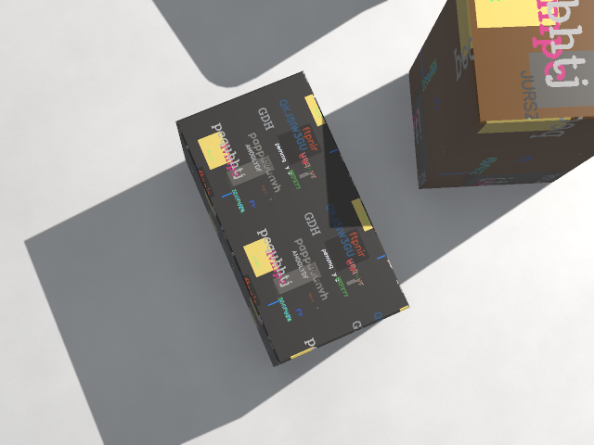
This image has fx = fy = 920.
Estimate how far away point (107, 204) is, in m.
0.501
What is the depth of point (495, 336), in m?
0.501
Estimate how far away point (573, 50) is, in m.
0.390
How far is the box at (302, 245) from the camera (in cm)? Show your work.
True span ≈ 12.2 cm
Opposite edges: (238, 96), (341, 336)
Apparent span = √((341 - 238)² + (336 - 96)²) = 261 px
Depth = focal length · true span / apparent span = 920 · 12.2 / 261 = 43.0 cm
